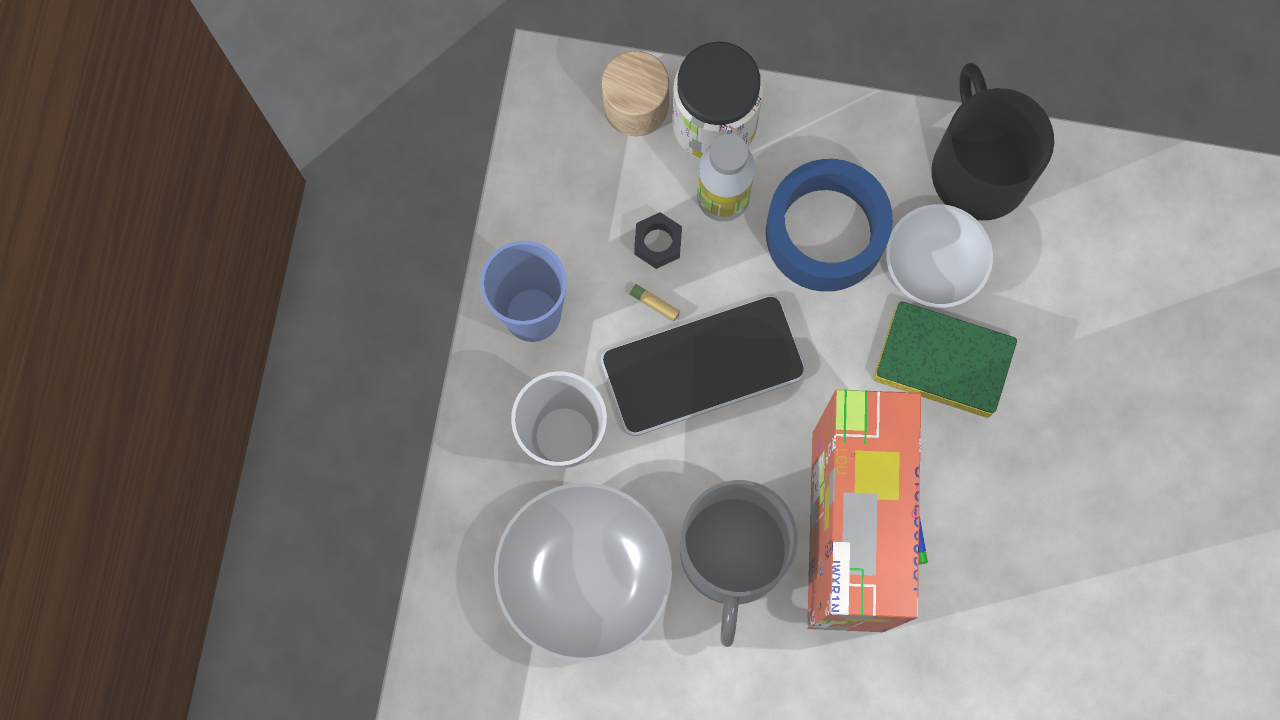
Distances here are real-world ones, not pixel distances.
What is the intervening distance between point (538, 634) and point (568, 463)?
147mm

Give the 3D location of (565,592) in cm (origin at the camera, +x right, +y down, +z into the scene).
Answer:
(-6.1, 18.9, 150.4)

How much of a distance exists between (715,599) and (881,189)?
36.3cm

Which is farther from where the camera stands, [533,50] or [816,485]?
[533,50]

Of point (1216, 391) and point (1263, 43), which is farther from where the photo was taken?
point (1263, 43)

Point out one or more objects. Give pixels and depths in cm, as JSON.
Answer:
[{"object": "nut", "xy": [663, 225], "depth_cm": 155.0}]

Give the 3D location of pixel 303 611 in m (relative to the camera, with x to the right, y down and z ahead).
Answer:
(-0.397, 0.297, 2.178)

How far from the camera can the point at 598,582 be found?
1505mm

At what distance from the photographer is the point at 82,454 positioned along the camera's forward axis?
1.632 metres

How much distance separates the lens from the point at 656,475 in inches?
60.07

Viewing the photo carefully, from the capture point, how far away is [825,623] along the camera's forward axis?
55.67 inches

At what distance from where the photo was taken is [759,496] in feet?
4.805

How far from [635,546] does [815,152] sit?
1.218ft

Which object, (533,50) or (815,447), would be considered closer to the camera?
(815,447)

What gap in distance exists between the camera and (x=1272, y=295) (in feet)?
5.090

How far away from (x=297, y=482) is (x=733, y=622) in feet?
3.049

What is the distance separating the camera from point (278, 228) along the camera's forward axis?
86.04 inches

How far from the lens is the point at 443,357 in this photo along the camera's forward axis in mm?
2237
